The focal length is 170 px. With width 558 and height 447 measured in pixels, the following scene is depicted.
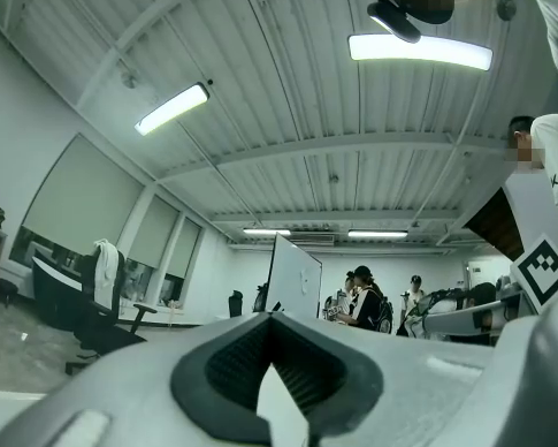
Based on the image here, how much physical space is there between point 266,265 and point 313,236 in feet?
4.82

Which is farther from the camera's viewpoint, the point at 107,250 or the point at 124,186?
the point at 124,186

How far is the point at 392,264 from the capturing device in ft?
12.10

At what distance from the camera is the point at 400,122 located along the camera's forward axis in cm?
153.2

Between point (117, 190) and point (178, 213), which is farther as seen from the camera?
point (178, 213)

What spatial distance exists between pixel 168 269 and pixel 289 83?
153.38 inches

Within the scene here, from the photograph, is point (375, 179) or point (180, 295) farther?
point (180, 295)

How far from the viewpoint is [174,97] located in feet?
4.15

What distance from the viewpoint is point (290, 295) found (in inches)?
66.15

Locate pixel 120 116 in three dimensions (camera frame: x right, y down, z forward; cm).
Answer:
(-223.5, -154.4, 167.6)

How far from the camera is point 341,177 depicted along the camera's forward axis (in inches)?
98.42

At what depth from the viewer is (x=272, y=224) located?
3989mm

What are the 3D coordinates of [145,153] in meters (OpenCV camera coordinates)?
(-2.263, -1.208, 2.377)

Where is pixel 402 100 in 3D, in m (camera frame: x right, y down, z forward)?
(1.232, -1.204, 1.321)

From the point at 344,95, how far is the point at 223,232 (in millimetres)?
4186

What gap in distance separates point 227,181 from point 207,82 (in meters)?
1.46

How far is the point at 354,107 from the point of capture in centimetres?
152.3

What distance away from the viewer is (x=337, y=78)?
50.95 inches

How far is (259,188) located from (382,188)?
2032 mm

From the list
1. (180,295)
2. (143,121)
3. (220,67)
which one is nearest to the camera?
(220,67)

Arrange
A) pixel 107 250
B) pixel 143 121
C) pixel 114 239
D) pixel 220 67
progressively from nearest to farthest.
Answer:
1. pixel 107 250
2. pixel 220 67
3. pixel 143 121
4. pixel 114 239

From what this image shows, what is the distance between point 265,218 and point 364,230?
198.8cm

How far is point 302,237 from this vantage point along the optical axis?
412.8 centimetres
